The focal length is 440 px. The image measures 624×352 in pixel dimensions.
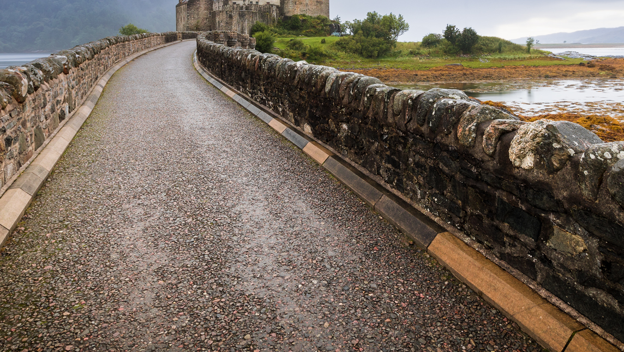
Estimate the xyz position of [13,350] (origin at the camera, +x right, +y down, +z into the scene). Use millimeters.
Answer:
(-1802, 1040, 2899)

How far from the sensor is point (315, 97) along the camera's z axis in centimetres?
704

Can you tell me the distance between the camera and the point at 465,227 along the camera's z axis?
3911 mm

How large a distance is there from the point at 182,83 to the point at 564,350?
47.3 ft

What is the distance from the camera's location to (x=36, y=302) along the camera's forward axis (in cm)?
337

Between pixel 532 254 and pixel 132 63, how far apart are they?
76.9ft

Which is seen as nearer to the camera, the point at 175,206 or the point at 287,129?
the point at 175,206

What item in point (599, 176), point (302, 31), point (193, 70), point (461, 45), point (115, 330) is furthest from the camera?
point (302, 31)

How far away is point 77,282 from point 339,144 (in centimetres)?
373

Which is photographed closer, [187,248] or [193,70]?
[187,248]

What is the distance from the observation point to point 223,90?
43.7 ft

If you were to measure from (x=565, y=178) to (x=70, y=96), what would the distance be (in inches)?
368

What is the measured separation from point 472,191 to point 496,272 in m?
0.69

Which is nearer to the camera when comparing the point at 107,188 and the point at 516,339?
the point at 516,339

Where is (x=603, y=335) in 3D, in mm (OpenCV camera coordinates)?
(1763, 957, 2710)

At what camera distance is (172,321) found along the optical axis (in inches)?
124

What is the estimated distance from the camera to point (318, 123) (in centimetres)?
700

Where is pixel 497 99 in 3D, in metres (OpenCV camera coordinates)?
(7.54, -3.13, 17.47)

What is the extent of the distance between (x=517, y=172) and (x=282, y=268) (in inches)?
79.3

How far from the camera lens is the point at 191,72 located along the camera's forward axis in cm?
1846

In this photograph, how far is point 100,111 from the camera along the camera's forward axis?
10512mm

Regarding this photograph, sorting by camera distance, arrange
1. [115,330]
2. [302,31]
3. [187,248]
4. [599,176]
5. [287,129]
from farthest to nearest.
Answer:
[302,31], [287,129], [187,248], [115,330], [599,176]

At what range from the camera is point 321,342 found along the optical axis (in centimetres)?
294
